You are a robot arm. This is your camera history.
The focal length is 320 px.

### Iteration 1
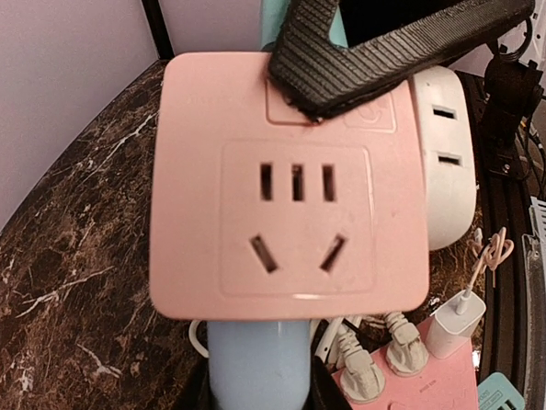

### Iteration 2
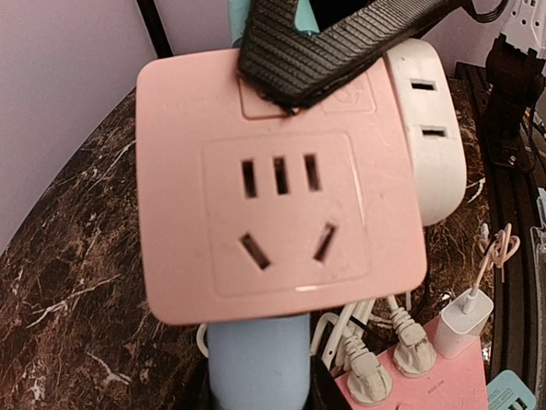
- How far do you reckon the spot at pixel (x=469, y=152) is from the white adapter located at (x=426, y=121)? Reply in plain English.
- Around 41.3 centimeters, point to point.
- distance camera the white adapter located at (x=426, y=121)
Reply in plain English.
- Close to 6.7 centimeters.
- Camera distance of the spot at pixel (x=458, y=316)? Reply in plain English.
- It's about 18.9 centimeters away.
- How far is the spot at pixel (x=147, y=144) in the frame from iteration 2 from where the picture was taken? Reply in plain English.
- Depth: 6.1 centimeters.
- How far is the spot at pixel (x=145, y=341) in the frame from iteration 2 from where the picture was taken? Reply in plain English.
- 29.6 centimeters from the camera.
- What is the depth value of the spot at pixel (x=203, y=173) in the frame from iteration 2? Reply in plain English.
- 6.1 centimeters or so.
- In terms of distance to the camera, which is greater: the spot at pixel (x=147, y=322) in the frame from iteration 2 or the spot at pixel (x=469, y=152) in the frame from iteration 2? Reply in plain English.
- Looks like the spot at pixel (x=469, y=152) in the frame from iteration 2.
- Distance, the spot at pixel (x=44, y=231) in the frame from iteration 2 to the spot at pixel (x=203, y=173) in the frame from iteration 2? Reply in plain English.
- ~50.7 centimeters
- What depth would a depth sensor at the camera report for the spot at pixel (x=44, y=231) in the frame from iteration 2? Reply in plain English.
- I'd say 41.9 centimeters.
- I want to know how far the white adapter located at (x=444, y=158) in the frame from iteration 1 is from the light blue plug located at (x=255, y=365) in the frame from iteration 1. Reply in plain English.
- I'd say 6.7 centimeters.
